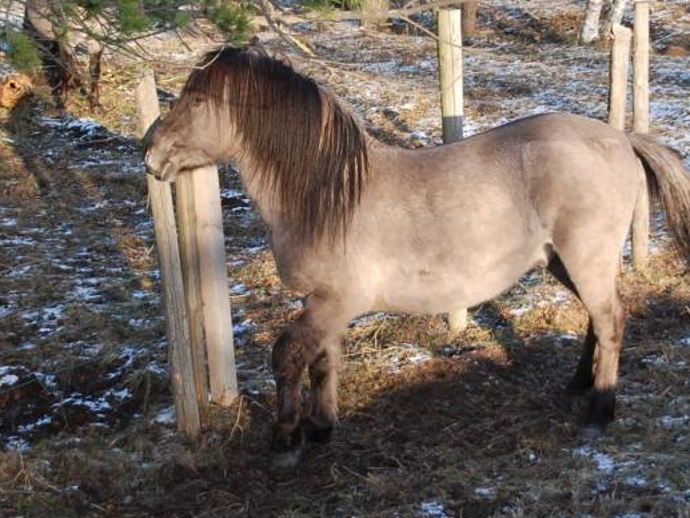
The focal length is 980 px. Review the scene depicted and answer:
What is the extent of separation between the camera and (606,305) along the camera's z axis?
544 cm

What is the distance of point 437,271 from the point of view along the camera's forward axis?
17.4ft

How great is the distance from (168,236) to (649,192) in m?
2.86

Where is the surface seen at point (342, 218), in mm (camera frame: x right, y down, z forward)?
(-13, -219, 5207)

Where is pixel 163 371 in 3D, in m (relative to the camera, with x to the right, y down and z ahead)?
(-1.17, 0.72, 6.35)

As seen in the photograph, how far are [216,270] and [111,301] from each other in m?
2.46

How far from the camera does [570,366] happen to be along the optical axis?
631 centimetres

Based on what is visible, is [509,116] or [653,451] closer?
[653,451]

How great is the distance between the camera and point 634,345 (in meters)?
6.39

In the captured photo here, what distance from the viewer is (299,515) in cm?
468

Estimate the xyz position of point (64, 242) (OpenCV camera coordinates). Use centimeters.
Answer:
(-266, -16, 932)

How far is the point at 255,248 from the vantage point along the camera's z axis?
899cm

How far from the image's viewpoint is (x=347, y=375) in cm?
612

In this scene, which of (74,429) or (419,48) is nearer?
(74,429)

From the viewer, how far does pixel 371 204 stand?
17.3ft

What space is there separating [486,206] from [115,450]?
2.42 m

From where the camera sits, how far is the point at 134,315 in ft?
24.6

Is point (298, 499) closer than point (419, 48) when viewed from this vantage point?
Yes

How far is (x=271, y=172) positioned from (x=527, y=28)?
1416cm

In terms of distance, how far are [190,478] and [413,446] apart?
119 cm

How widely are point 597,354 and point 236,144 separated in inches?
90.7

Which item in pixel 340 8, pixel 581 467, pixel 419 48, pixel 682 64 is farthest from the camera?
pixel 419 48

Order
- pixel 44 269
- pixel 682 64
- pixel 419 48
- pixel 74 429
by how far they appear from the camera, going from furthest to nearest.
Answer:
pixel 419 48 > pixel 682 64 > pixel 44 269 > pixel 74 429
